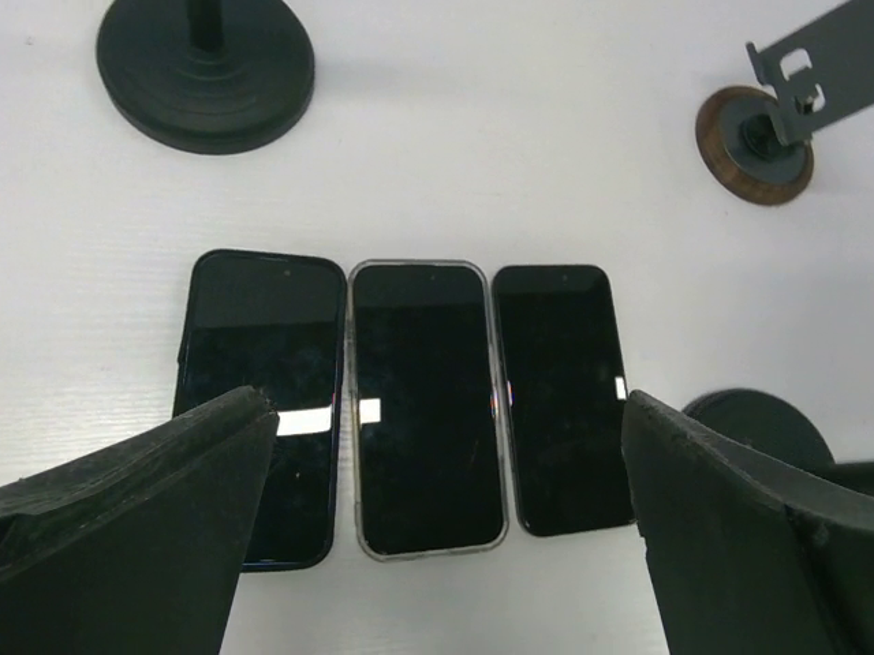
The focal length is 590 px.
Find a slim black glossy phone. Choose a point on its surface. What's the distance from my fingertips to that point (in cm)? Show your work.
Where the fingertips would meet: at (443, 400), depth ≈ 14.9 cm
Slim black glossy phone: at (432, 511), depth ≈ 28.9 cm
Forward = object depth - fingertip depth = 28.9 - 14.9 = 14.0 cm
Right of the fingertips ≈ -1.0 cm
Down from the fingertips ≈ 7.0 cm
Total distance = √(forward² + right² + down²) = √(14.0² + (-1.0)² + 7.0²) = 15.7 cm
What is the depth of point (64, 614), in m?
0.07
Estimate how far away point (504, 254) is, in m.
0.34
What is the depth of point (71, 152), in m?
0.30
